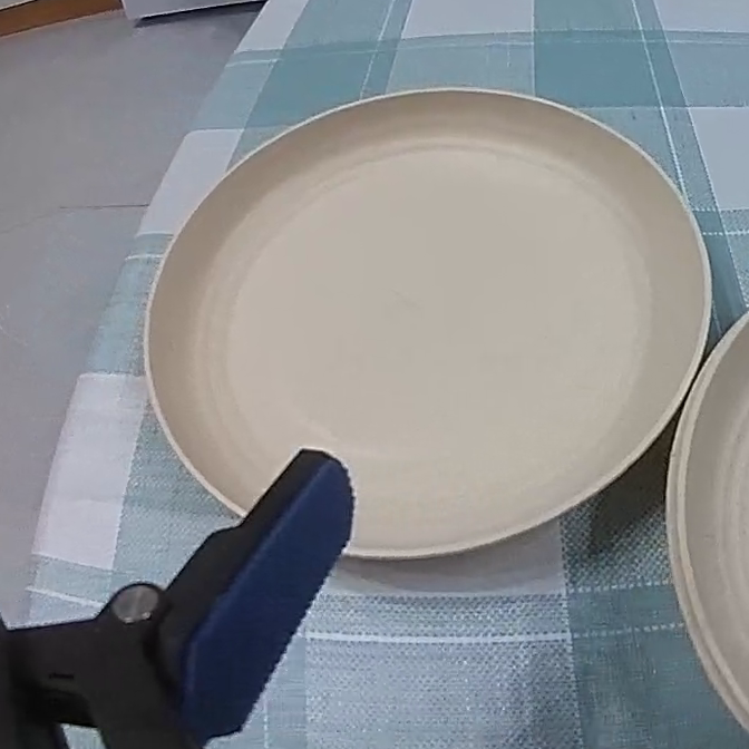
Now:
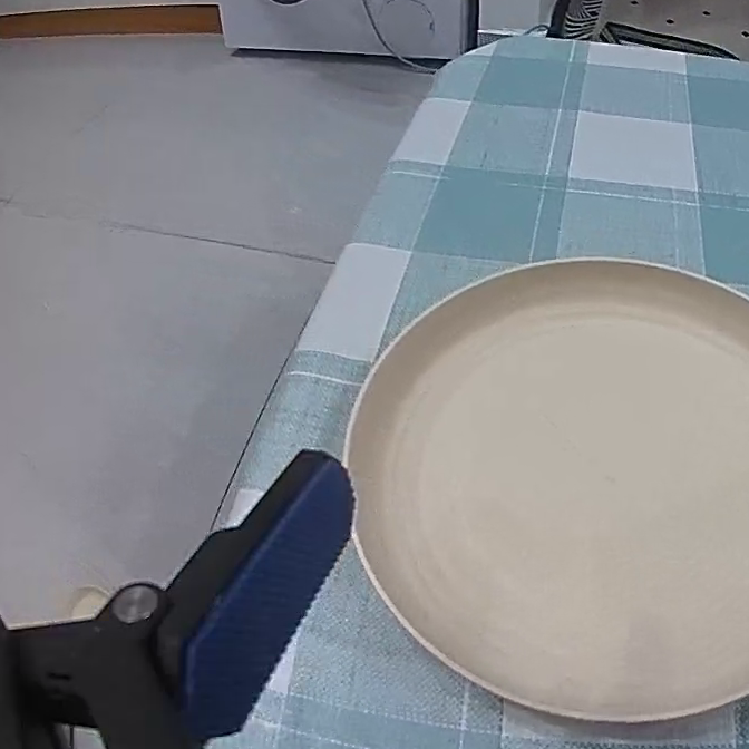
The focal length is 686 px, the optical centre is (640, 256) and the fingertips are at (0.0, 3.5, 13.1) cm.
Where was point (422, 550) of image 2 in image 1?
[230, 409]
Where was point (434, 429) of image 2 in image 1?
[243, 286]
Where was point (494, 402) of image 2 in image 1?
[302, 250]
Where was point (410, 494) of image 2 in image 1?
[218, 355]
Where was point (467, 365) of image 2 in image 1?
[276, 220]
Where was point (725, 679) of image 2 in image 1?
[544, 490]
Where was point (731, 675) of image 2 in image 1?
[551, 486]
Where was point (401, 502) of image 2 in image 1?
[209, 364]
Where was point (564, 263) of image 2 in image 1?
[370, 103]
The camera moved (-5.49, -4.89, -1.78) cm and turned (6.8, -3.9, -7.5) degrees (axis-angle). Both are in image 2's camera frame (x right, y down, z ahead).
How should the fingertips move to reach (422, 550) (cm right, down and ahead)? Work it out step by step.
In image 1: (230, 409)
Lens distortion: too large to triangulate
Depth ≈ 21.8 cm
Right of the camera ≈ -7.7 cm
Down from the camera ≈ 10.4 cm
From the fingertips = (right, down, depth) - fingertips = (-7.7, 10.4, 21.8) - (0.0, 3.5, 13.1) = (-7.7, 6.9, 8.7) cm
Would closing now pinch that exact spot? no
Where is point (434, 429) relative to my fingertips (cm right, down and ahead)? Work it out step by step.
In image 1: (243, 286)
Lens distortion: too large to triangulate
Depth ≈ 25.4 cm
Right of the camera ≈ -8.1 cm
Down from the camera ≈ 6.8 cm
From the fingertips = (right, down, depth) - fingertips = (-8.1, 6.8, 25.4) - (0.0, 3.5, 13.1) = (-8.1, 3.3, 12.3) cm
Would closing now pinch that exact spot? no
